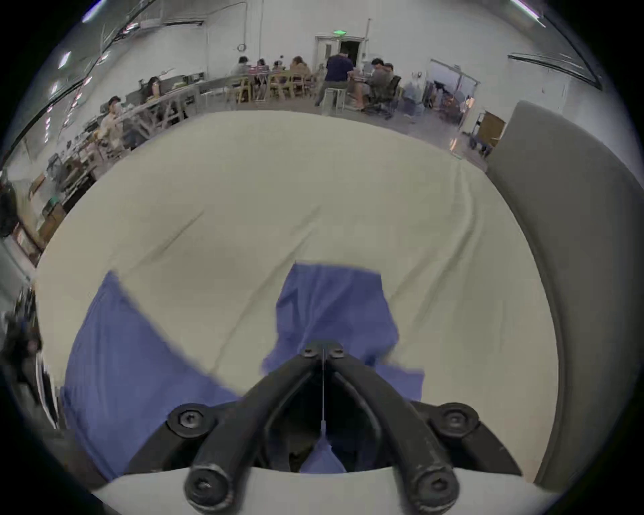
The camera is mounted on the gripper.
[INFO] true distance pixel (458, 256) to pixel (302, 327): 34.0cm.
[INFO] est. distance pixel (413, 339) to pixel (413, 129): 413.6cm.
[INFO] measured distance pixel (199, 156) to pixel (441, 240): 73.2cm.
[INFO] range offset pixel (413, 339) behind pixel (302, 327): 5.9cm.
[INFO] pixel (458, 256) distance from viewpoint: 32.3cm.
